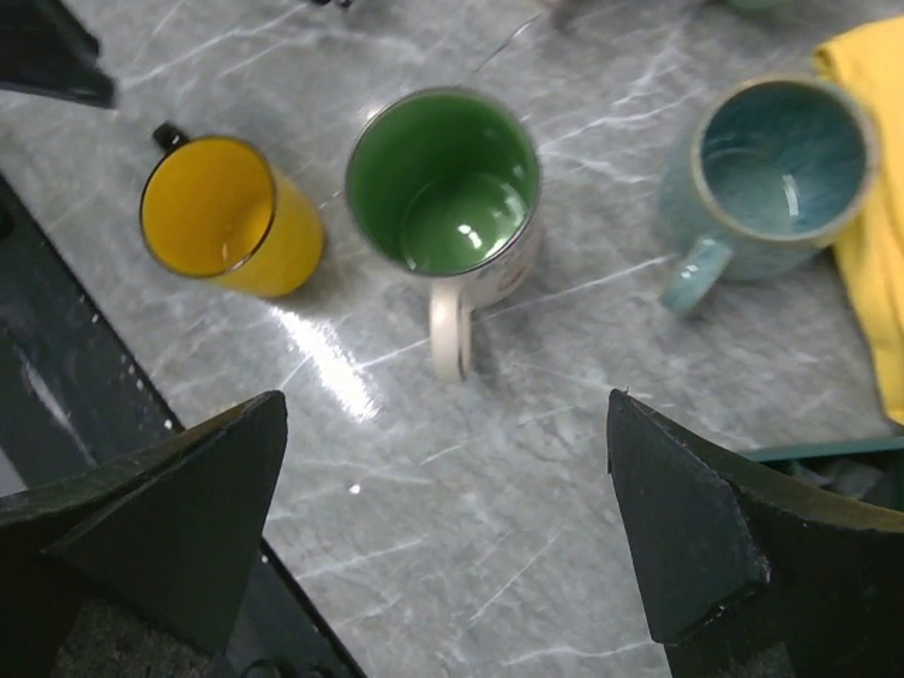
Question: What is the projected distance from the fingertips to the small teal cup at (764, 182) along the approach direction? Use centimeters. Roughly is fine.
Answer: 22 centimeters

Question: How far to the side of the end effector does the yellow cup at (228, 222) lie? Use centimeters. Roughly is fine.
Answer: left 17 centimeters

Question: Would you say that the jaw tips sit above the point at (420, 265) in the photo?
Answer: no

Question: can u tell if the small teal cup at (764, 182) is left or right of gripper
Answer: right

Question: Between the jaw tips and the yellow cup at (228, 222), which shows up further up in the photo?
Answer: the yellow cup at (228, 222)

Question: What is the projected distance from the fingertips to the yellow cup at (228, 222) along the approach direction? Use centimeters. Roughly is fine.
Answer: 24 centimeters

